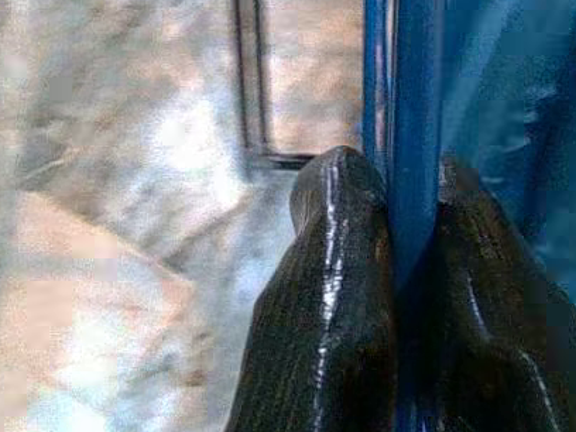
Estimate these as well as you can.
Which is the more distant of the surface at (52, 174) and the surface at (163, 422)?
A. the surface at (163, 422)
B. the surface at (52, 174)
B
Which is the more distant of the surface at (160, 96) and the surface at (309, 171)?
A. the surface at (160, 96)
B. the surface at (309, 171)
A
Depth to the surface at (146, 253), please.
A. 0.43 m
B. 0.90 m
B
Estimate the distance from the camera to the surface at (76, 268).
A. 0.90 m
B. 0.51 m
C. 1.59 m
A
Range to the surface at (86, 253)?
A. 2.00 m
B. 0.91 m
B
